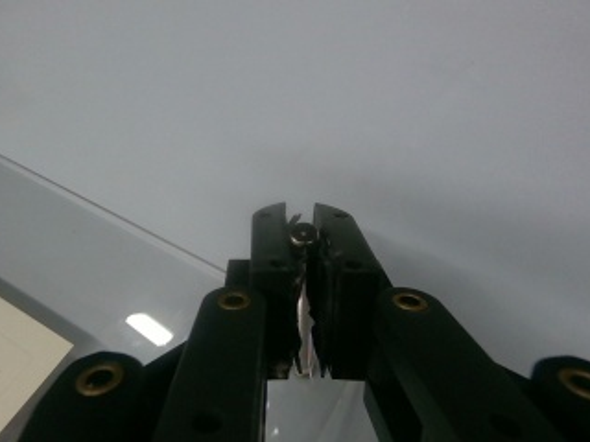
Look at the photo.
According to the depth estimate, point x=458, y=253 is 14.7 centimeters from the camera.
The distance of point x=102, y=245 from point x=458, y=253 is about 14.8 centimeters.
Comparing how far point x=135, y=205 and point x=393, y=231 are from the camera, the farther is point x=135, y=205.
